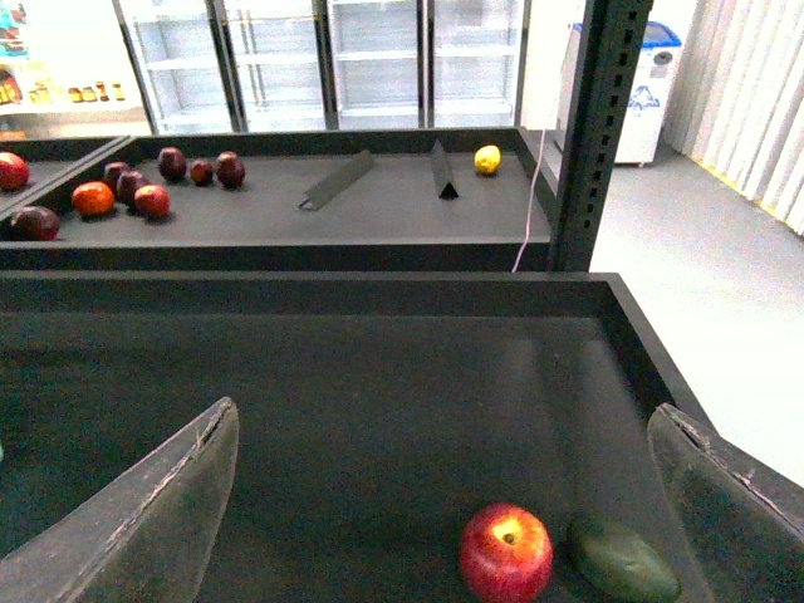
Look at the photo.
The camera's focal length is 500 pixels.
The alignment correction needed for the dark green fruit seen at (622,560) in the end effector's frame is 18cm right and 33cm down.
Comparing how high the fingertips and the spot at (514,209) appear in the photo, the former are lower.
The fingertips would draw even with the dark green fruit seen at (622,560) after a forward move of 18cm.
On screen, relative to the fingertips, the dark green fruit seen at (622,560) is lower.
